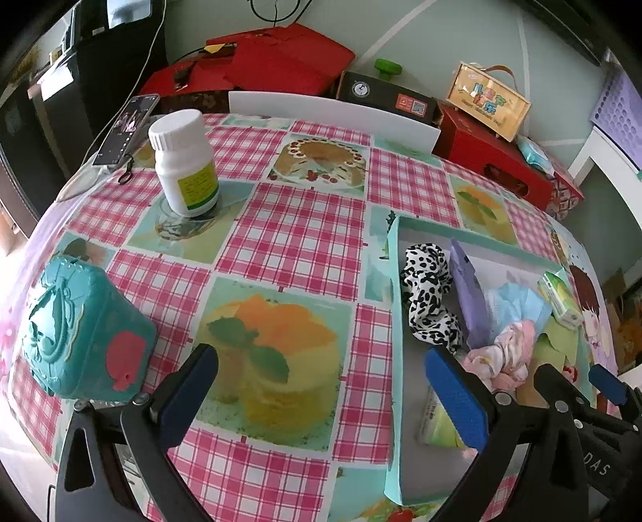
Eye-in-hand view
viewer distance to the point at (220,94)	460 mm
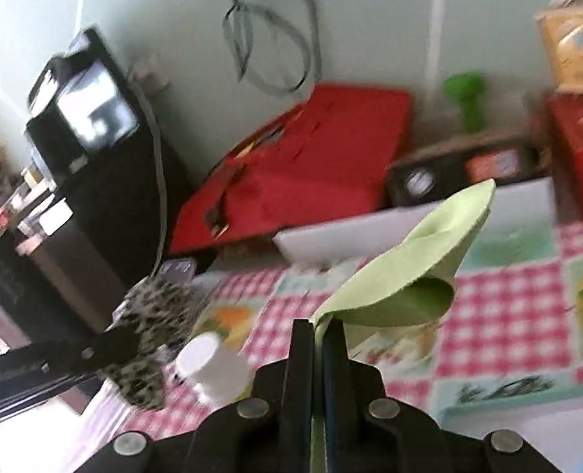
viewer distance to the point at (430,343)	348 mm
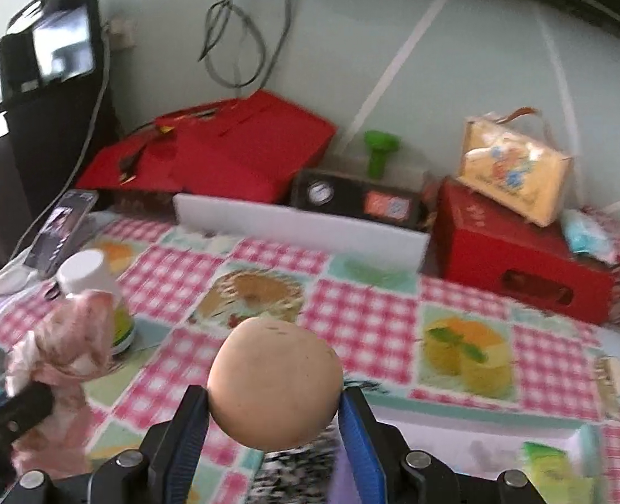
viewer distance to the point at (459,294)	408 mm
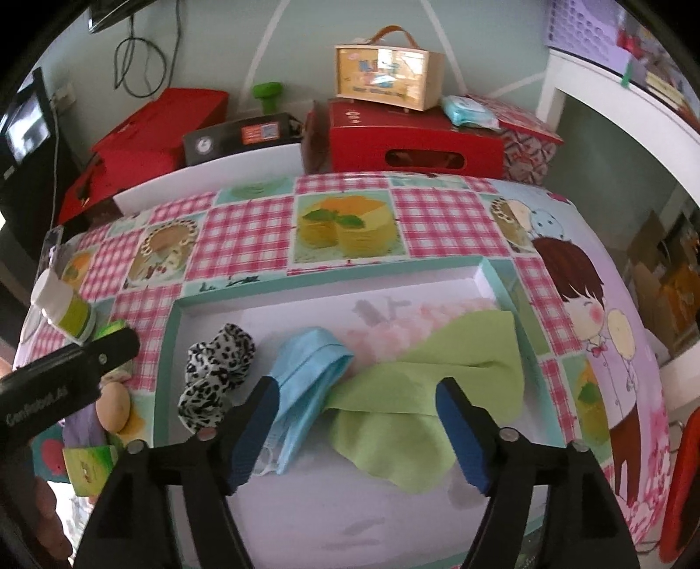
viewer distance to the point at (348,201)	311 mm
